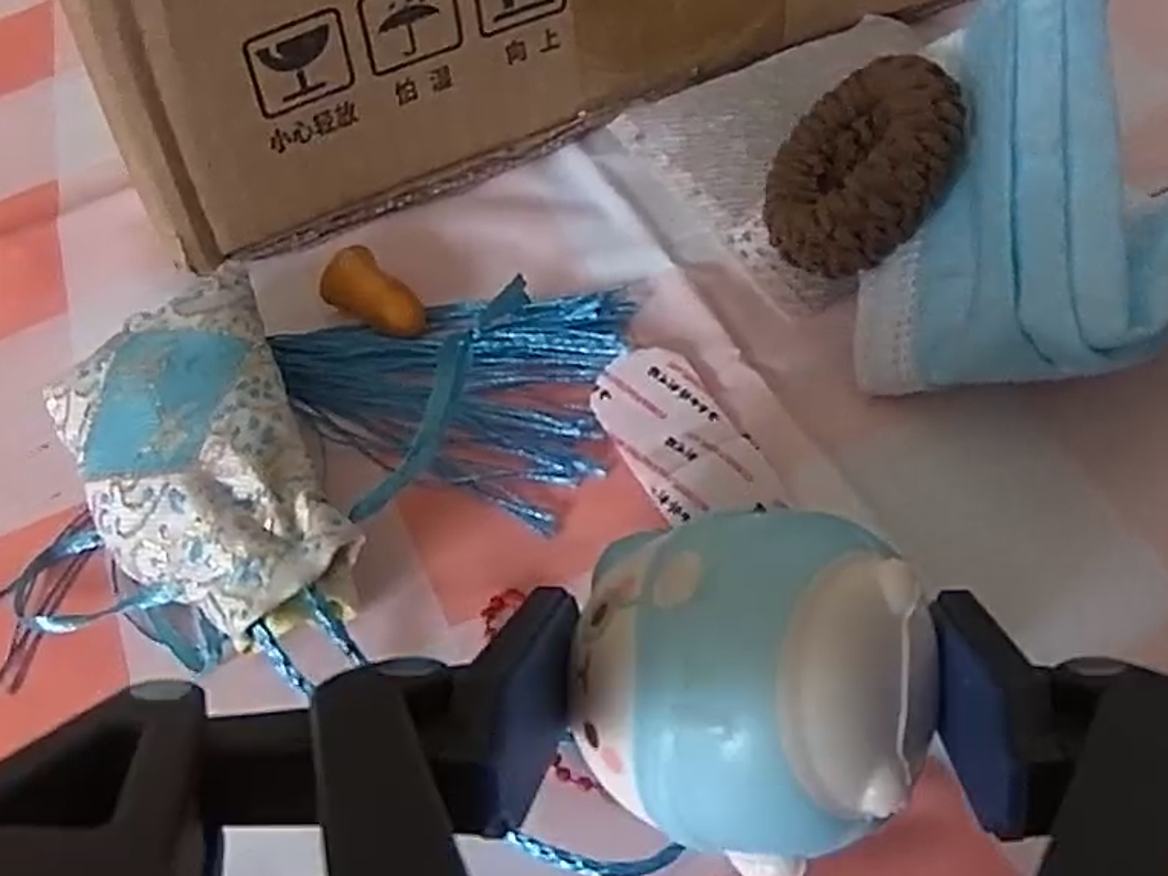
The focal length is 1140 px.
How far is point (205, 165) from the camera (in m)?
0.211
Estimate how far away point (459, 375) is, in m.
0.194
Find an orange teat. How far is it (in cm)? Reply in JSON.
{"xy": [367, 288], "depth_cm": 21.8}
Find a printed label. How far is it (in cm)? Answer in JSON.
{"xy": [684, 442], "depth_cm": 20.4}
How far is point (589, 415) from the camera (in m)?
0.209
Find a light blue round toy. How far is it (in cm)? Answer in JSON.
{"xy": [743, 704], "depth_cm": 11.9}
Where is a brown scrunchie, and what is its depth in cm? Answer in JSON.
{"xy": [864, 184], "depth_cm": 20.3}
